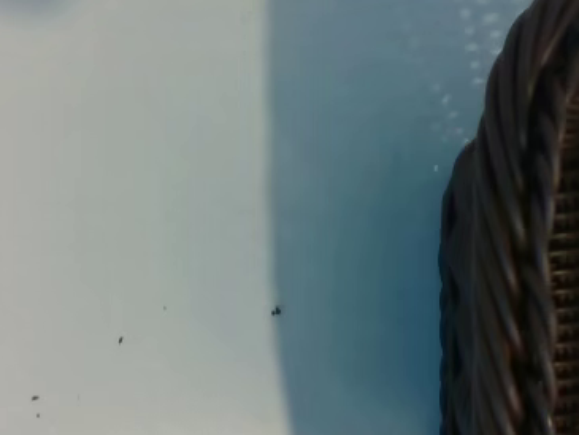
Guess how far the surface at [67, 358] is from the lens. Use cm. Digits only.
20.8
distance from camera to the surface at [402, 384], in cm? Digits only.
22.6
Please tell me the depth of the surface at [338, 277] as seen from the camera. Use cm. Digits only.
21.8
